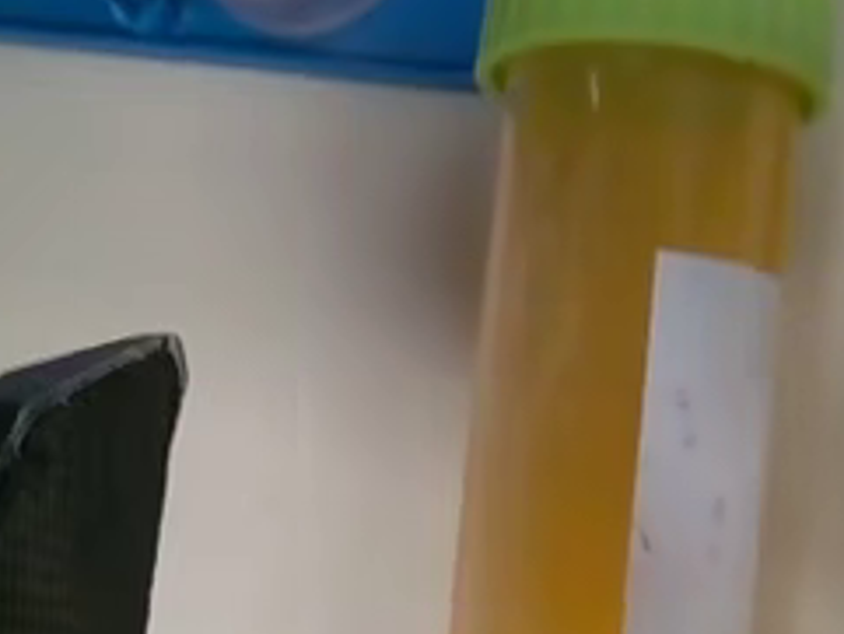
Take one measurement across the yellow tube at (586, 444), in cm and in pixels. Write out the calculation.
Physical size ≈ 2.8 cm
Edge pixels: (474, 436), (764, 457)
Apparent size = √((764 - 474)² + (457 - 436)²) = 291 px
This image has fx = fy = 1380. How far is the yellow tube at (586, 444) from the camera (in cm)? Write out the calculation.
Distance from the camera = focal length × physical size / apparent size = 1380 × 2.8 / 291 = 13.3 cm
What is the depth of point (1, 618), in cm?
7.1
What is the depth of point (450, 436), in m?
0.159
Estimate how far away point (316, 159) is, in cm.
16.8
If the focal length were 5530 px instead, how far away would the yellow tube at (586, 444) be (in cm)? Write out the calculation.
Distance from the camera = focal length × physical size / apparent size = 5530 × 2.8 / 291 = 53.2 cm
